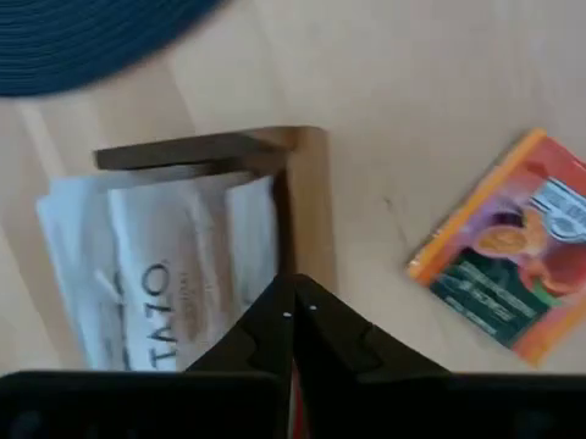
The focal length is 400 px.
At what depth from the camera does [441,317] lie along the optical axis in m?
0.182

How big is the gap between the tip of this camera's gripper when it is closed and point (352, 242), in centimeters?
7.9

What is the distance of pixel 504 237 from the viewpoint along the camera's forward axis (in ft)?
0.550

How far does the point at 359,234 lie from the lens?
18.2 cm

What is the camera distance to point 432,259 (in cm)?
17.6

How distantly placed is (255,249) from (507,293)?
110 millimetres

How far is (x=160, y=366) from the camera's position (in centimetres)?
12.3

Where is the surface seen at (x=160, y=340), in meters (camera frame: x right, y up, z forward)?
(-0.042, -0.039, 0.122)

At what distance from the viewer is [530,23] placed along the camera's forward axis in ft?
0.510

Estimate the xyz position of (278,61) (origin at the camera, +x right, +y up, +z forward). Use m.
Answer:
(-0.007, 0.069, 0.174)

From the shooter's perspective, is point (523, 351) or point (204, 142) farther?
point (523, 351)

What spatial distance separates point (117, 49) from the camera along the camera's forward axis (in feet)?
0.606

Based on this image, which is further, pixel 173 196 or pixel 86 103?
pixel 86 103

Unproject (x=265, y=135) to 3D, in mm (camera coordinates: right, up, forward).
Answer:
(-8, 25, 118)

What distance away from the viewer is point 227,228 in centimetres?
13.1

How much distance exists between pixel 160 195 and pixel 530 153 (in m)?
0.141

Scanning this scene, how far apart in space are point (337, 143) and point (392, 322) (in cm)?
8.6

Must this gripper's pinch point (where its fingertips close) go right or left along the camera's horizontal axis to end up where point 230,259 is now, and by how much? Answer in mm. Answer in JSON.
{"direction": "left", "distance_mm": 22}

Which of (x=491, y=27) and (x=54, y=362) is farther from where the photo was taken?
(x=54, y=362)

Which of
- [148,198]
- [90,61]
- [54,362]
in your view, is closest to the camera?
[148,198]

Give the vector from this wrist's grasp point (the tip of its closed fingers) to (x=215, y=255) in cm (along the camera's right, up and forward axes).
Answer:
(-2.7, 0.8, 2.3)

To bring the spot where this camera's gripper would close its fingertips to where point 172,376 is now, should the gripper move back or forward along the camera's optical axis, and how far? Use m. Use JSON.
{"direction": "back", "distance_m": 0.076}

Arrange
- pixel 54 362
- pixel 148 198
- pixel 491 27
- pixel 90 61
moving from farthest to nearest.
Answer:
pixel 54 362
pixel 90 61
pixel 491 27
pixel 148 198

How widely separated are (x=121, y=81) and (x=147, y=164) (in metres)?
0.090

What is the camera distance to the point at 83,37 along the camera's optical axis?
0.186m

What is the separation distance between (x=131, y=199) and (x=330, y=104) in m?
0.099

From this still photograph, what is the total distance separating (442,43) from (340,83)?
1.65 inches
